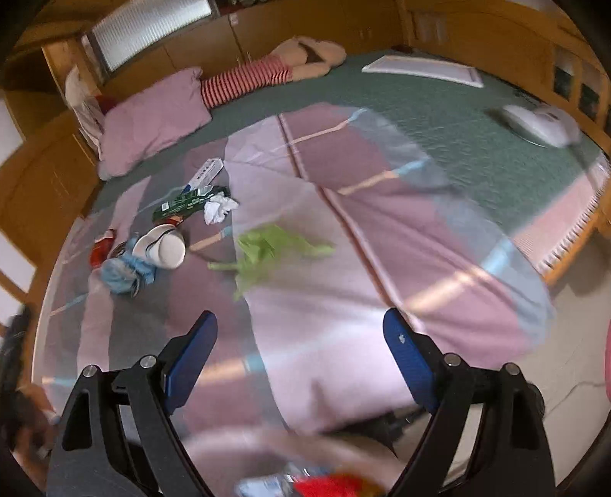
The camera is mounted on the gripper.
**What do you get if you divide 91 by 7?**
Dividing 91 by 7 gives 13.

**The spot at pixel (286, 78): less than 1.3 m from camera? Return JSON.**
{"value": true}

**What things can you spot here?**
A bed, plaid cover, pink pillow, stuffed toy, crumpled cloths, white cup-like object and gripper fingers.

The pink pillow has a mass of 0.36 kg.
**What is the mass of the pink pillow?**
The pink pillow has a mass of 0.36 kg.

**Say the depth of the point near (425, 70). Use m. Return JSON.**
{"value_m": 0.680}

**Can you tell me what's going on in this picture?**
A gripper with two dark fingers with blue pads hovers over a bed with a plaid cover, where several small objects are scattered.

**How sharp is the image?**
Somewhat soft, with blurry edges.

